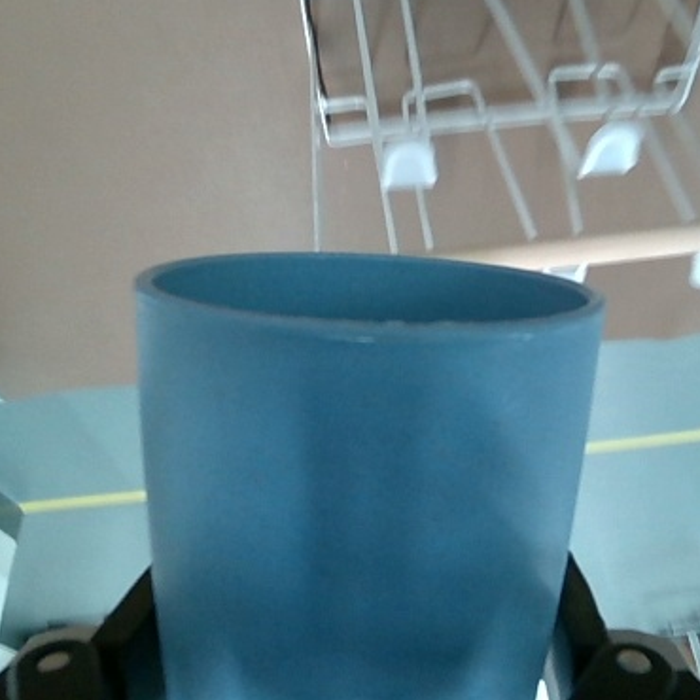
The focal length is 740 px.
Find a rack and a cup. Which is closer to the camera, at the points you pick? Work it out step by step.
Rack: at (523, 63), depth ≈ 41.7 cm
Cup: at (366, 485), depth ≈ 9.3 cm
Comparison: 9.3 < 41.7
Closer to the camera: cup
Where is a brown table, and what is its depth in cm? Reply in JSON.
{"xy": [52, 63], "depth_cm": 39.6}
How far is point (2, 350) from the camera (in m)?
0.605
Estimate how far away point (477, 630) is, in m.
0.103
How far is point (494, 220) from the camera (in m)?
0.542
